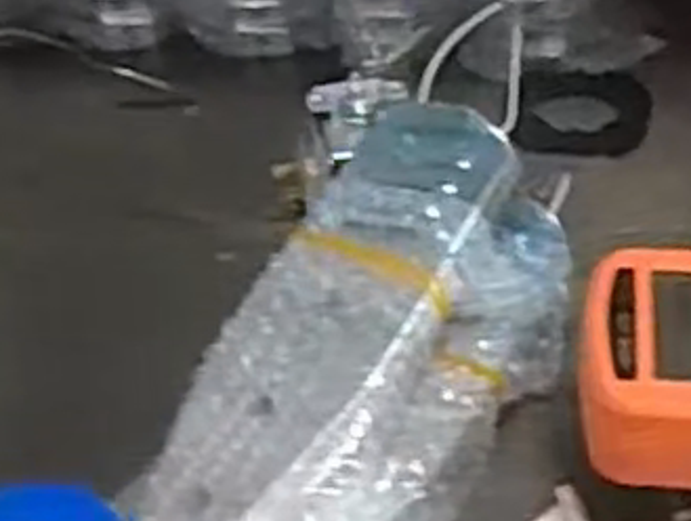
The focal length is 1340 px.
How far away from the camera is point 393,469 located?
38.5 cm

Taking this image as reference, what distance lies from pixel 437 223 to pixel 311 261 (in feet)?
0.137

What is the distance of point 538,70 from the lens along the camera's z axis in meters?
0.580

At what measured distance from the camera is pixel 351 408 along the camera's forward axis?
0.381m

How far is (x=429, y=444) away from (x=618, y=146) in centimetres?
20.0

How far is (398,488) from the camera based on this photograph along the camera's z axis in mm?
384

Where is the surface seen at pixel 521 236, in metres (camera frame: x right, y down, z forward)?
(0.058, -0.008, 0.445)

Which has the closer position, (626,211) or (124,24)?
(626,211)

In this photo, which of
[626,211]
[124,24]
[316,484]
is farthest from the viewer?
[124,24]

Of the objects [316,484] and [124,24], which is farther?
[124,24]

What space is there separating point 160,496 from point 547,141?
0.241 metres

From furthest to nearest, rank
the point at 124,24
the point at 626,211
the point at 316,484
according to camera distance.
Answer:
1. the point at 124,24
2. the point at 626,211
3. the point at 316,484

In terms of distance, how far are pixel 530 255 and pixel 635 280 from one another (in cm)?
6.2

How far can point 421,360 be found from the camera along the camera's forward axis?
39.7 centimetres

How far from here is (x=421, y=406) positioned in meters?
0.398

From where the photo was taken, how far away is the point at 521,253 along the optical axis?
442 mm

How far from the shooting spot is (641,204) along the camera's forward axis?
520 mm

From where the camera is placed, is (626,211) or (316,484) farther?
(626,211)

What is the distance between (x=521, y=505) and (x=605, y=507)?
0.025 metres

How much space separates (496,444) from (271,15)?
0.262 m

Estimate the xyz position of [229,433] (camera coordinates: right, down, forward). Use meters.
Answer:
(-0.034, 0.050, 0.387)

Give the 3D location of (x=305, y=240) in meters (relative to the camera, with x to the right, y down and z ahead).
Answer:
(-0.013, -0.006, 0.431)

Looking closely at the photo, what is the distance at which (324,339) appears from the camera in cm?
40.0
